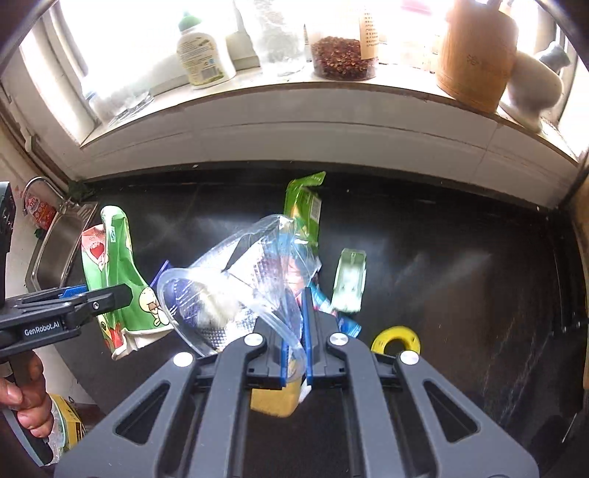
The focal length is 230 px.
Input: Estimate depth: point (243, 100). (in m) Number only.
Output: 0.264
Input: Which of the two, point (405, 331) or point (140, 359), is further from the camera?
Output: point (140, 359)
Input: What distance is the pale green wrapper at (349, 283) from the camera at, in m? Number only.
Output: 0.274
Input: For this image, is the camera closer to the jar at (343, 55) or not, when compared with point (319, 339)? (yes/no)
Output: No
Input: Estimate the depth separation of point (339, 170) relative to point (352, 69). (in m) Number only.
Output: 0.144
